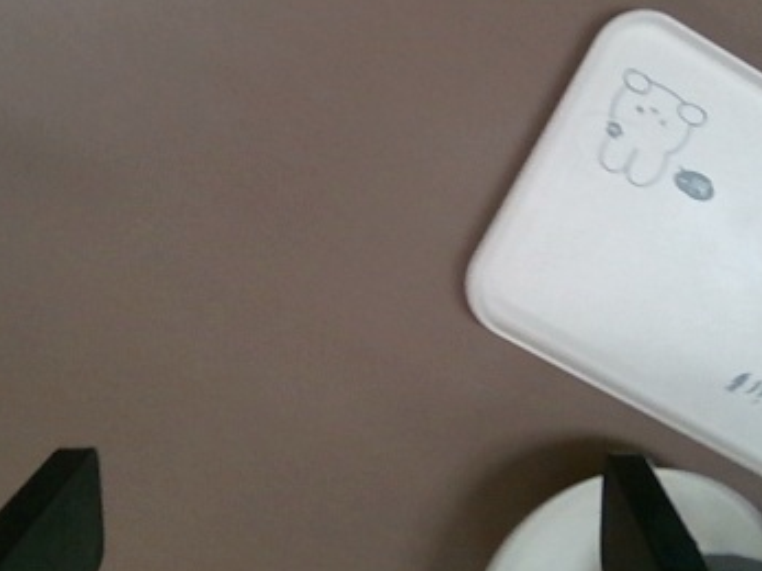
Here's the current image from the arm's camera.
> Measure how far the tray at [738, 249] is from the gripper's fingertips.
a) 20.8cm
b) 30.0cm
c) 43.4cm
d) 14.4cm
c
